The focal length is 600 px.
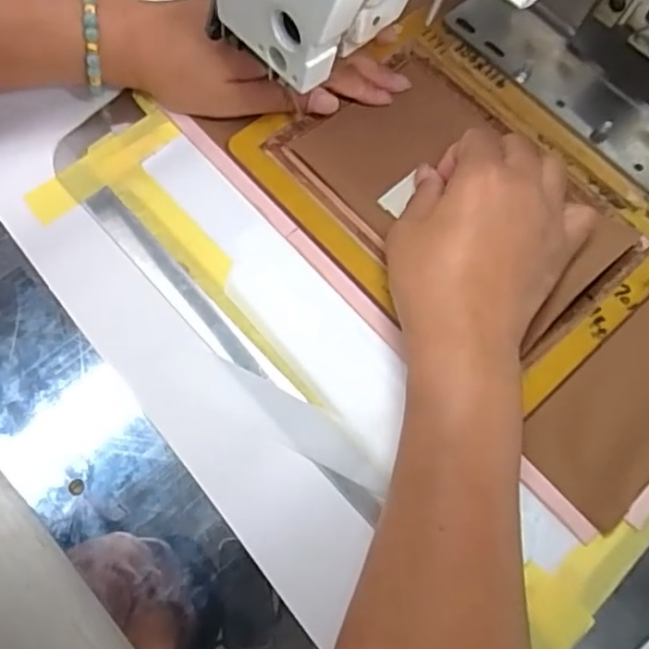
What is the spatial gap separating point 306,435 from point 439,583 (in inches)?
3.92

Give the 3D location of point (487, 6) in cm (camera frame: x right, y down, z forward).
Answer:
(10.5, -20.9, 41.3)

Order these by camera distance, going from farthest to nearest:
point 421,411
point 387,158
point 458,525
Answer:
1. point 387,158
2. point 421,411
3. point 458,525

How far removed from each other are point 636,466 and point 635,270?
0.111 metres

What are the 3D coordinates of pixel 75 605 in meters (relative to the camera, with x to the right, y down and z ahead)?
(-0.121, 0.136, 0.280)

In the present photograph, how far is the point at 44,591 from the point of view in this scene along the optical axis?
0.283 meters

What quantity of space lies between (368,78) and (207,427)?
0.230 metres

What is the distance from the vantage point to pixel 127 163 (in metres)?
0.355

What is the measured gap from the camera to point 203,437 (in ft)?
0.999

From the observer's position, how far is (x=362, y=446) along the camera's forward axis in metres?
0.310

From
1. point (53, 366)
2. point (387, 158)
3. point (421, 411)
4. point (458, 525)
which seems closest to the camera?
point (458, 525)

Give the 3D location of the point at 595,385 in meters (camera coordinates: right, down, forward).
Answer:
(0.144, 0.034, 0.342)

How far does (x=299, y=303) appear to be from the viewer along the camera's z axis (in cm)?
33.6

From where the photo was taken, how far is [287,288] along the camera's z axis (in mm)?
339

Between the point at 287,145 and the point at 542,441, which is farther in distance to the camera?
the point at 287,145

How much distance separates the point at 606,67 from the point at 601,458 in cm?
25.1

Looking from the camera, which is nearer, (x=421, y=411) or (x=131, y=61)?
(x=421, y=411)

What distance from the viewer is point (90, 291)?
324mm

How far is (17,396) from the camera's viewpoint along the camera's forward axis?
29.9 cm

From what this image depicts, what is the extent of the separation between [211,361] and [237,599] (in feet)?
1.212

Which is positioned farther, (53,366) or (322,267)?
(322,267)

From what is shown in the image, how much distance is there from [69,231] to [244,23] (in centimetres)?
14.7

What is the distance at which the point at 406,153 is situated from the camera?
379 millimetres
